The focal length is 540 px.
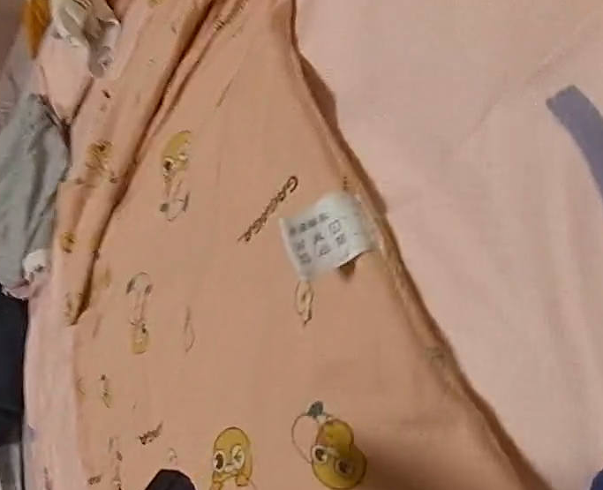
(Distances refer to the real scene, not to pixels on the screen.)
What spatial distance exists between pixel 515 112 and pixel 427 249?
41mm

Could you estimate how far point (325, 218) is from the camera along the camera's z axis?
15.2 cm

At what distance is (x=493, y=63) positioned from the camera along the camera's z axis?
127 mm

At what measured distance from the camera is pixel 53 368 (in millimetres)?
578

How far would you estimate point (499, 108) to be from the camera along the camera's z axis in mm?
123

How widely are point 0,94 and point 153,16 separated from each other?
3.581 ft

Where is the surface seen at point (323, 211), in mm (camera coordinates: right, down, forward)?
(6, -10, 153)

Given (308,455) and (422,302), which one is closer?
(422,302)

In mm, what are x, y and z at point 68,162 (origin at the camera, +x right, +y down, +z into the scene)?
(-327, -122, 700)

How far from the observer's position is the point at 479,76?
13.0cm

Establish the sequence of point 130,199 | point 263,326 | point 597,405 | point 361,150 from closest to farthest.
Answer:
point 597,405 < point 361,150 < point 263,326 < point 130,199

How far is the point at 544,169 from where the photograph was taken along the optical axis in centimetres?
11.0

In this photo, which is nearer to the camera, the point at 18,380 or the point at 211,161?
the point at 211,161

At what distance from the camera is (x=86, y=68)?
0.653 m

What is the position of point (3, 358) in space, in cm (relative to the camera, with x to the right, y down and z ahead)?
(-50.1, 16.4, 78.4)

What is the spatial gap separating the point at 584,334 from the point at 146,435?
258 mm

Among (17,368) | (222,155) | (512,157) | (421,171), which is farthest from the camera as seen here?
(17,368)

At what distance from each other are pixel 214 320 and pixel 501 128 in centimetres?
14.8

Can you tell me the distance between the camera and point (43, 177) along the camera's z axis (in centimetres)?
70.8

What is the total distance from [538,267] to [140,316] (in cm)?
25.7

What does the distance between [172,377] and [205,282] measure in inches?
2.29

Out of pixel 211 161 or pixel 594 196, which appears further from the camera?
pixel 211 161

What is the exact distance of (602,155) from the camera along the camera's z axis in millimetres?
98
